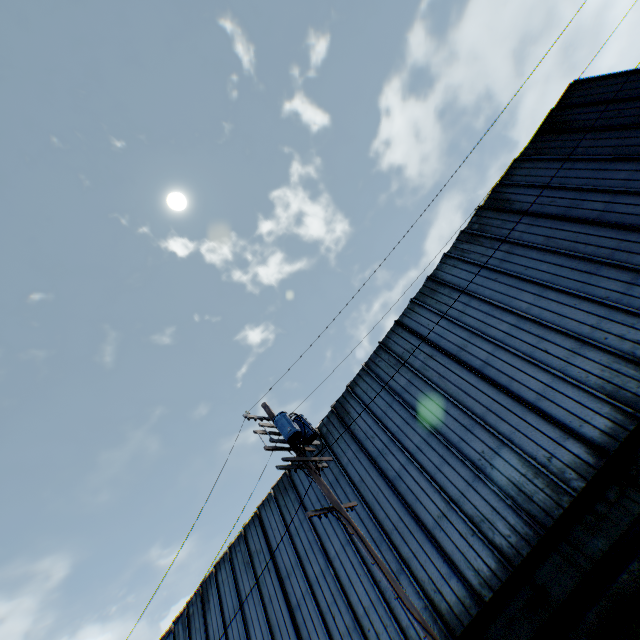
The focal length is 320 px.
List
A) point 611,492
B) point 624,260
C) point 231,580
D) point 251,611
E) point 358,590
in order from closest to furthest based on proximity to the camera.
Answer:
1. point 611,492
2. point 624,260
3. point 358,590
4. point 251,611
5. point 231,580

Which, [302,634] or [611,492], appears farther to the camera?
[302,634]

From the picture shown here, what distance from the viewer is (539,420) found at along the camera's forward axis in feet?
35.2

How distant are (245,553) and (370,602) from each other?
8141 mm

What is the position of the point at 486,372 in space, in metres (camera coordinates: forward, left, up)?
(12.59, -6.55, -2.06)

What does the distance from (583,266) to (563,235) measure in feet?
5.65

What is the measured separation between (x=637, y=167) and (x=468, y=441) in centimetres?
1208

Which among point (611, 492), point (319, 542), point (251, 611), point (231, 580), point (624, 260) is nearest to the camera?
point (611, 492)

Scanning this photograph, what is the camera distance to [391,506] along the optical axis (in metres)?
12.9

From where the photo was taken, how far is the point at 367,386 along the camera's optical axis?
53.6ft

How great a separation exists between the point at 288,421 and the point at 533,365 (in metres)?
9.02

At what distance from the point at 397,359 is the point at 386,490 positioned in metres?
5.81

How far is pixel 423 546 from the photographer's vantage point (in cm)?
1148

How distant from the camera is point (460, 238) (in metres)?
16.3

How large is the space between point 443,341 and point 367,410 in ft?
16.0

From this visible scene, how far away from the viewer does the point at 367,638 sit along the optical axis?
11453 mm

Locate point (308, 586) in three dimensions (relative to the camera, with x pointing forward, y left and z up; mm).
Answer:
(13734, 494, -11438)

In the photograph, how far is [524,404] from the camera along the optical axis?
36.8ft

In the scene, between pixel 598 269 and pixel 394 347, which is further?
pixel 394 347

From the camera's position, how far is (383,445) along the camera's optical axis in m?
14.3

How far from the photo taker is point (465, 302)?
47.8 ft

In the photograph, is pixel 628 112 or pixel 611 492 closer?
pixel 611 492

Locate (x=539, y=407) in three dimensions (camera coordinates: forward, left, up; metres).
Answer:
(10.88, -7.46, -2.98)
